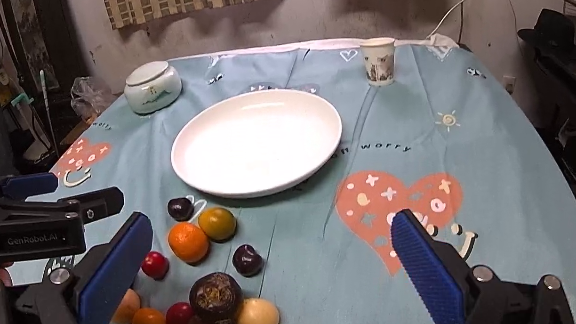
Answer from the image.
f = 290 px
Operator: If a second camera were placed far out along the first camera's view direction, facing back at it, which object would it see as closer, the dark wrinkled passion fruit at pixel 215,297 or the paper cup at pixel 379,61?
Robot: the paper cup
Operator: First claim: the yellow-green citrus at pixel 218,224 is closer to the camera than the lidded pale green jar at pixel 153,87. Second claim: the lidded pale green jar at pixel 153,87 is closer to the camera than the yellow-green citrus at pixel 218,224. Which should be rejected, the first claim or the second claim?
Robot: the second claim
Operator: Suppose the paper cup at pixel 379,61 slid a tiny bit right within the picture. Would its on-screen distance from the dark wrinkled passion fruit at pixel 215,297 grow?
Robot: yes
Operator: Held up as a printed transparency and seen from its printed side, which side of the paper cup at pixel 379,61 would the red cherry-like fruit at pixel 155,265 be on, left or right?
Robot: left
